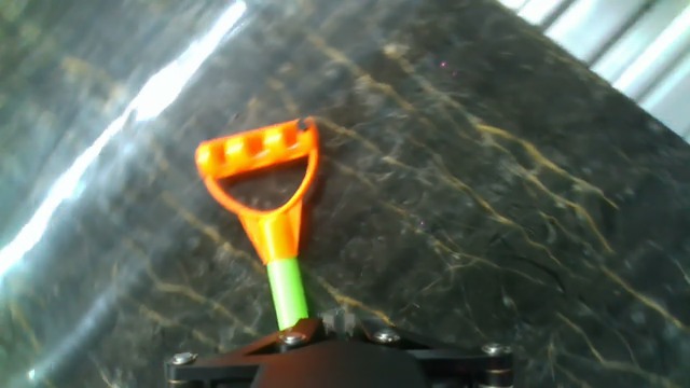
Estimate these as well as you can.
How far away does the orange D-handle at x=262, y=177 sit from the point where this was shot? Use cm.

33.4 cm.

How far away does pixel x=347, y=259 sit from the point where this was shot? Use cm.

32.7 cm.

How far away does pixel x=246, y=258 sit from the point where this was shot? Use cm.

33.2 cm.

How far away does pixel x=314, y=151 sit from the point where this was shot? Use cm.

32.7 cm.

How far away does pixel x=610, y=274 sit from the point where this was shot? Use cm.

31.4 cm.

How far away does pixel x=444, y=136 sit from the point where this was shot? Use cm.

32.6 cm.

